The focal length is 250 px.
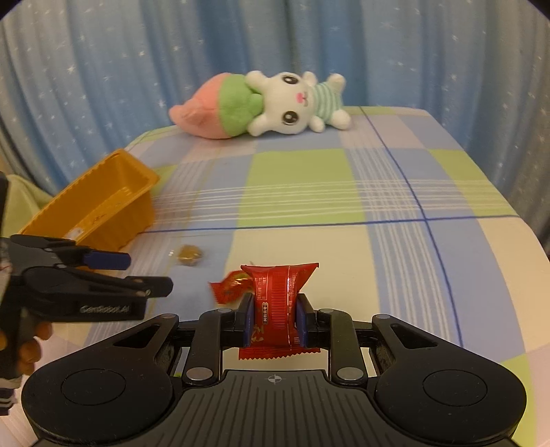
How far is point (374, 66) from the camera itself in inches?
19.59

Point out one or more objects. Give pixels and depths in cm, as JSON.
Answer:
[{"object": "brown sweet", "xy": [188, 255], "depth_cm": 26.5}, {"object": "red snack packet", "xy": [280, 295], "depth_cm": 13.1}]

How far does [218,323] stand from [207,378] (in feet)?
0.096

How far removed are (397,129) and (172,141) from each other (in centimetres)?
49.2

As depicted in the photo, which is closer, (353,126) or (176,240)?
(176,240)

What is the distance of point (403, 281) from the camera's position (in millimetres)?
211

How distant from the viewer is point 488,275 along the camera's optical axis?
0.190 meters

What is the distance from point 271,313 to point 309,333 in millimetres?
40

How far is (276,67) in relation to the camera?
51.6cm

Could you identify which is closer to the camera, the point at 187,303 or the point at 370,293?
the point at 370,293

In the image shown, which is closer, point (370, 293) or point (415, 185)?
point (370, 293)

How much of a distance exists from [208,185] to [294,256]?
0.191 m

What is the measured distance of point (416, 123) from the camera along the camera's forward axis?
17.08 inches

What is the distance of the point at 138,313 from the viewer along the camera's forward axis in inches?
5.79

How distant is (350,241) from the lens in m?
0.254

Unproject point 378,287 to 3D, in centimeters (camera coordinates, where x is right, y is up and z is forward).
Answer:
(9.2, -4.4, 21.2)

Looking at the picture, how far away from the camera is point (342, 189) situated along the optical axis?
31.3cm

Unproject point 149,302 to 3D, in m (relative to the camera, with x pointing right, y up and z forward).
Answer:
(-0.129, -0.067, 0.238)
